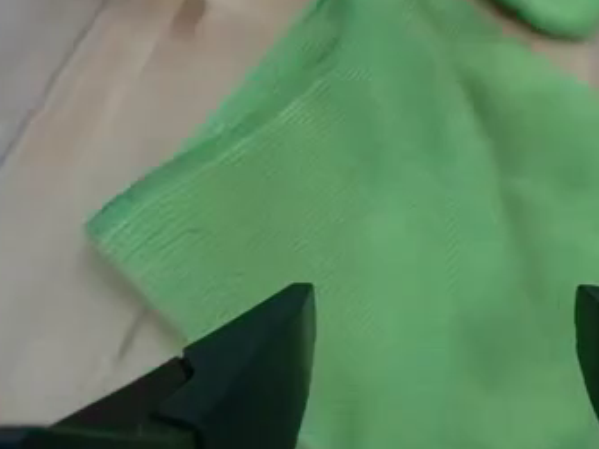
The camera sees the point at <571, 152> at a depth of 9 in.
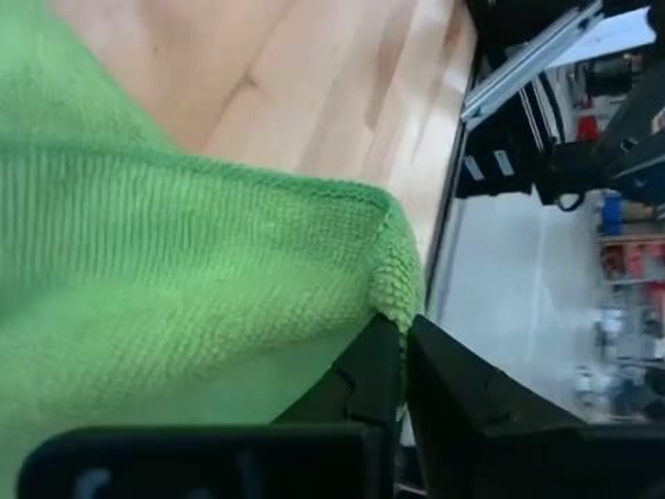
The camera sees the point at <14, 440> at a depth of 4 in.
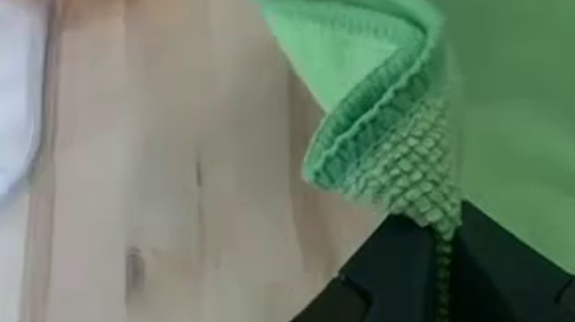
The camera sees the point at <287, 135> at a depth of 9 in.
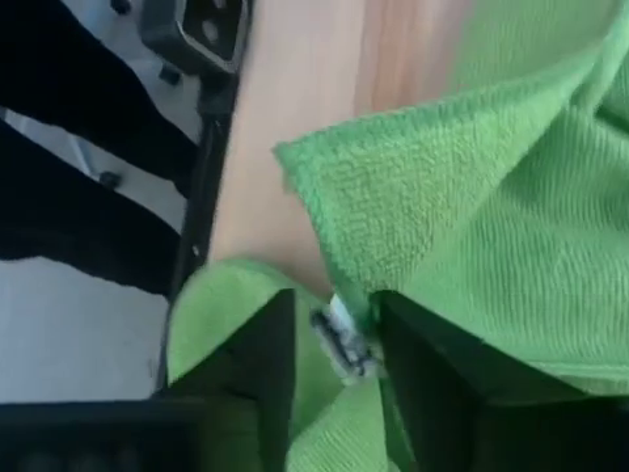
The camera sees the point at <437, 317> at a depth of 4 in.
